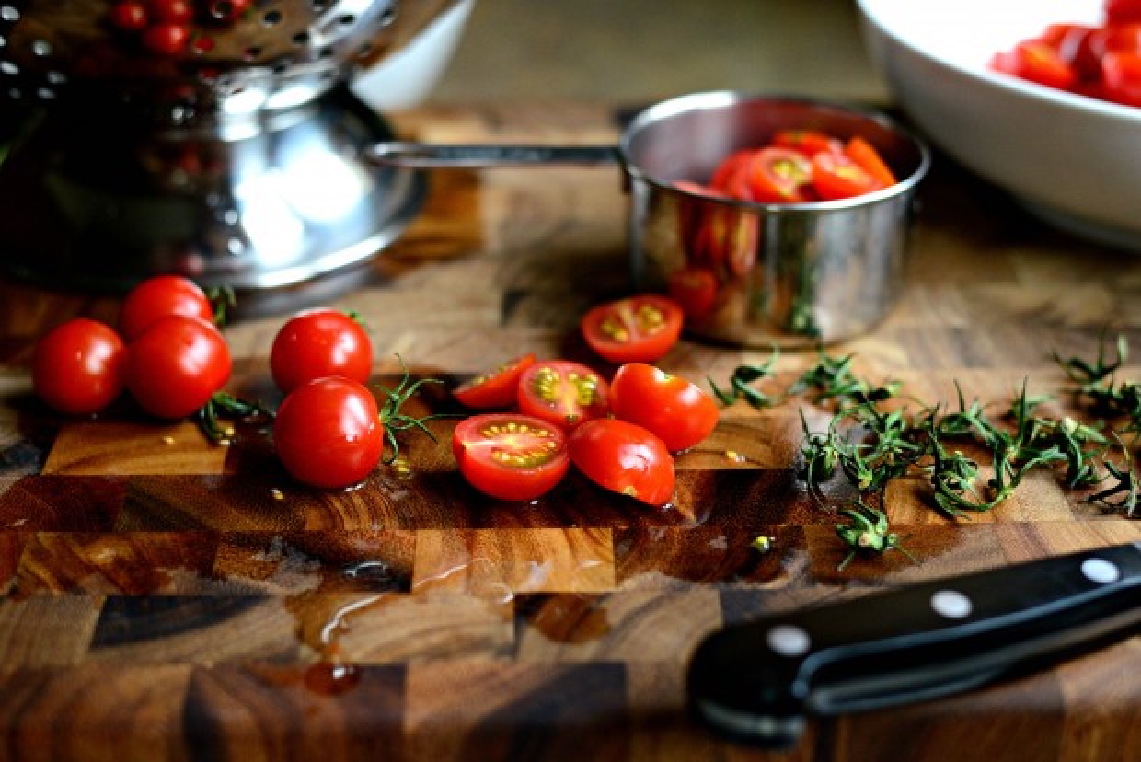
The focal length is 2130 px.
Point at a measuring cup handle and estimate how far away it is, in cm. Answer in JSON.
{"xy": [484, 155], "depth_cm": 63.0}
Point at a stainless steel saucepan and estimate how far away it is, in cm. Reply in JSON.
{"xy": [755, 242], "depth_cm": 58.2}
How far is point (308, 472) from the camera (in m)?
0.531
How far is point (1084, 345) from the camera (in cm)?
60.4
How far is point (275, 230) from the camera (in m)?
0.621
